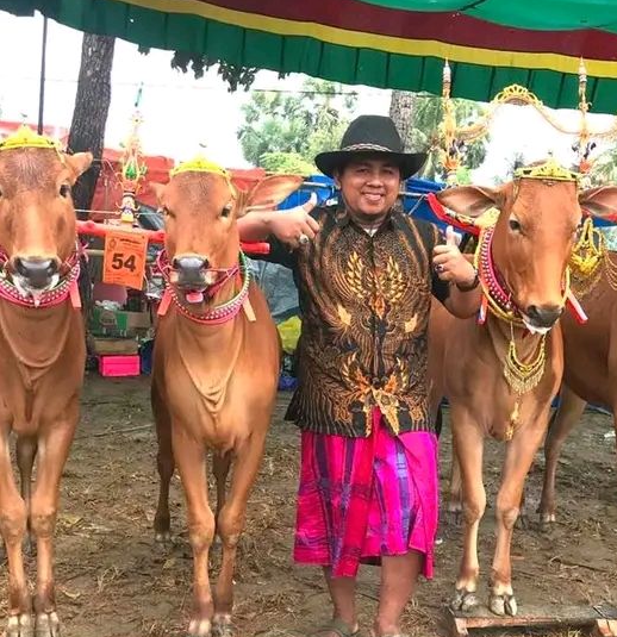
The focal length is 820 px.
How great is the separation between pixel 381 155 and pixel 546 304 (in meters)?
0.92

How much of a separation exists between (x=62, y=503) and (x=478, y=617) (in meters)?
3.00

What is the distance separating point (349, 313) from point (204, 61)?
508cm

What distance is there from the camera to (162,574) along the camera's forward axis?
14.8 feet

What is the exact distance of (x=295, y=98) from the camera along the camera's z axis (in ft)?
136

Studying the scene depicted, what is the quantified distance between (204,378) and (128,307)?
802 cm

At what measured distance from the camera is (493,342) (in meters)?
4.01

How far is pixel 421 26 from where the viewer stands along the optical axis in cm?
633

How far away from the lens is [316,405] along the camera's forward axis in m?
3.57

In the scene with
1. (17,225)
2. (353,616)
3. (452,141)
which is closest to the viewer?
(17,225)

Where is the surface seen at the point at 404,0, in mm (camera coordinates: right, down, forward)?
(673, -2231, 5735)

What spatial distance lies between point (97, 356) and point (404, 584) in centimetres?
675

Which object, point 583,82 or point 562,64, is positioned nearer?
point 583,82

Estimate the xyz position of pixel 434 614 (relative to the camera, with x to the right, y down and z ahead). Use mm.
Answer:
(639, 1509, 4150)

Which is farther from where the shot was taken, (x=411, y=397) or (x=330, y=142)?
(x=330, y=142)

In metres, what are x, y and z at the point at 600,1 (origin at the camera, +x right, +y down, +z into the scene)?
(1.93, -2.09, 5.38)

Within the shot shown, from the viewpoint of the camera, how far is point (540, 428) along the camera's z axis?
411 cm

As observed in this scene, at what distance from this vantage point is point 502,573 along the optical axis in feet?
13.2

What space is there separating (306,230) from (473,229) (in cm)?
121

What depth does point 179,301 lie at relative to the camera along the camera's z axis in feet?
10.8

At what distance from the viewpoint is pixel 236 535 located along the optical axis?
12.1 ft

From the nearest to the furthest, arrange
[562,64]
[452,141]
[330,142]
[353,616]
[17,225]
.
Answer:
[17,225] < [353,616] < [452,141] < [562,64] < [330,142]

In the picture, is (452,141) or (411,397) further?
(452,141)
